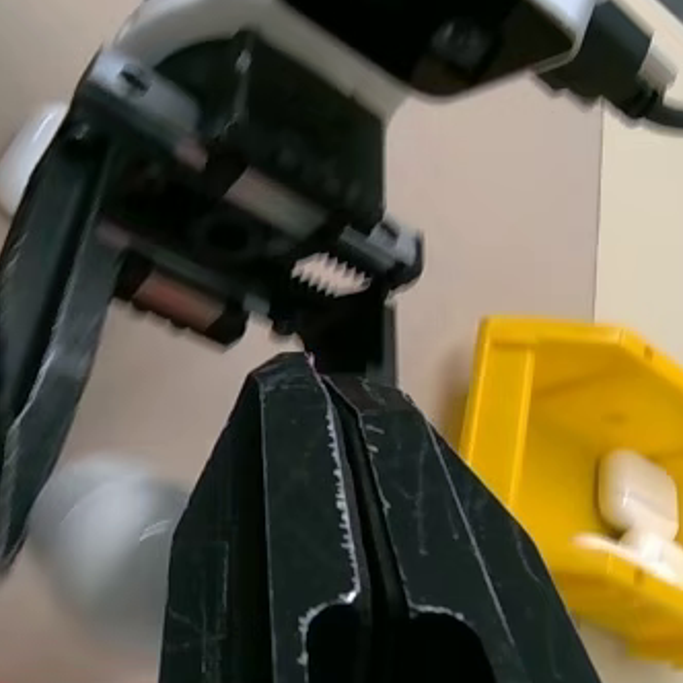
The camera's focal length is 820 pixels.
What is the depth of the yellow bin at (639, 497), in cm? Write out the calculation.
True size ~ 13.4 cm
Edge pixels: (626, 640), (654, 350)
Size in pixels = sqrt((654 - 626)**2 + (640 - 350)**2) = 291 px
Distance from the camera = focal length * true size / size in pixels = 820 * 13.4 / 291 = 37.8 cm
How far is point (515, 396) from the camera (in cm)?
35.7
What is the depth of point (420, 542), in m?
0.064
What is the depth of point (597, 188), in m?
0.514
